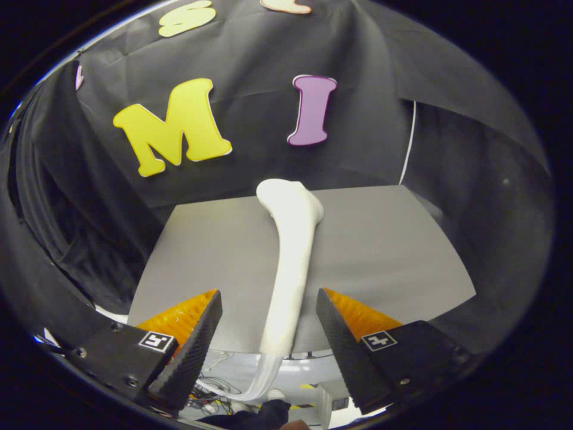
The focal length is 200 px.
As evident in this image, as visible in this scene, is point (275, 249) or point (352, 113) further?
point (352, 113)

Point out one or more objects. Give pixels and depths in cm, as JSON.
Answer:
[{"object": "grey table", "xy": [392, 251], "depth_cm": 24.8}, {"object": "white garment steamer", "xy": [291, 263], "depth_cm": 20.2}]

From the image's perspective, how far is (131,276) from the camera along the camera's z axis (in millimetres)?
220

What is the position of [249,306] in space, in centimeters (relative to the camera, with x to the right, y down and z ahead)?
(-4.1, 12.2, 20.1)

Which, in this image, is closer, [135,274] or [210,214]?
[135,274]

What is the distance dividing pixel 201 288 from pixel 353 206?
291 mm

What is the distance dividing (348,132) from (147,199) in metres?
0.74

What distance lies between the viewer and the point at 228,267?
0.816 ft

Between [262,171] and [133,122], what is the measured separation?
45.1 cm

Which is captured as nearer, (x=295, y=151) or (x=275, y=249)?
(x=275, y=249)

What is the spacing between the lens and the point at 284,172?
644mm

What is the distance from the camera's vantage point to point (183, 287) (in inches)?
8.64

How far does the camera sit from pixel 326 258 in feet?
0.82

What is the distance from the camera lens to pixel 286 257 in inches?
8.19

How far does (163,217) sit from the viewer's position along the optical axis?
0.63 meters

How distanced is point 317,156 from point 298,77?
0.31 m

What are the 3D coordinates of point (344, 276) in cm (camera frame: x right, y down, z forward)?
(7.3, 8.6, 22.6)

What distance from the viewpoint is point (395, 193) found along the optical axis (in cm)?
37.4
